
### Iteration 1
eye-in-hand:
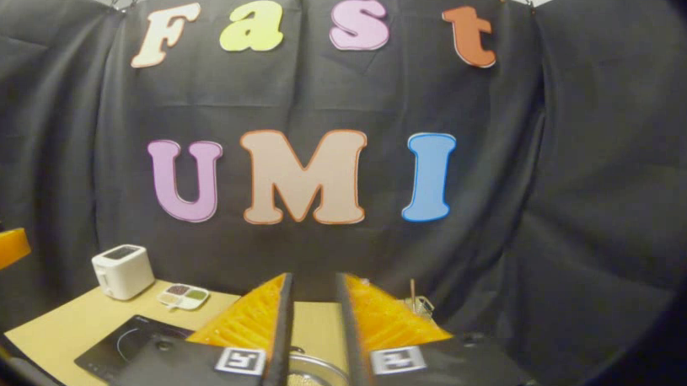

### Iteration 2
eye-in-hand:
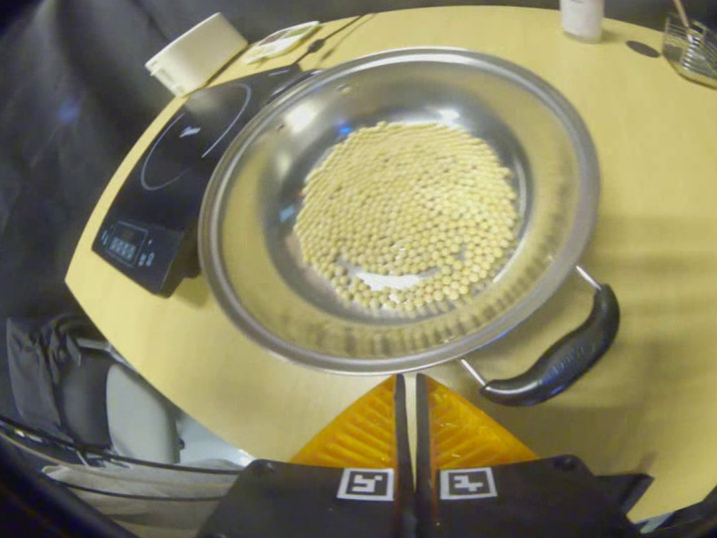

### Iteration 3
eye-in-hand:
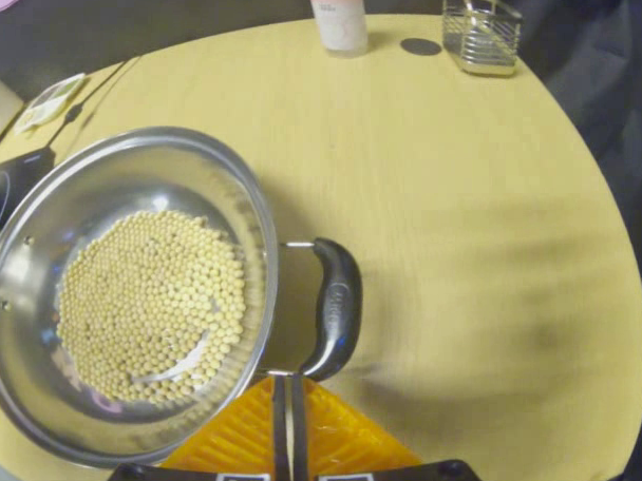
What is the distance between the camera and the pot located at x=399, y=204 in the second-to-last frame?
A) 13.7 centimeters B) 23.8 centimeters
B
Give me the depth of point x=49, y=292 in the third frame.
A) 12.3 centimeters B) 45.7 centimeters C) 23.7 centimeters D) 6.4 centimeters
C
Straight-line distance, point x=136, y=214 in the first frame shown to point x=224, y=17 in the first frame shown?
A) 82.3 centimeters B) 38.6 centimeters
A
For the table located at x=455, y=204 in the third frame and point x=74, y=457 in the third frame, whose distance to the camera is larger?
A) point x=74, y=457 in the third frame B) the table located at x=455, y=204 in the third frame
B
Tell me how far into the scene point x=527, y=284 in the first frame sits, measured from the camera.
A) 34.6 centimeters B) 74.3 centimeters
B
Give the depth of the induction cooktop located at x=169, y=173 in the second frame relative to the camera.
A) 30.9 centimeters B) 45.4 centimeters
A
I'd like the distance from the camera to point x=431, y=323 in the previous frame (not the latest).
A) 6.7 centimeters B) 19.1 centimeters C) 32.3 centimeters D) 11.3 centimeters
B
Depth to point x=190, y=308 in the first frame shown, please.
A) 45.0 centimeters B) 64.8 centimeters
B
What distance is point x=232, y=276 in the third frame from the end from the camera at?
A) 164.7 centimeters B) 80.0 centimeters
B
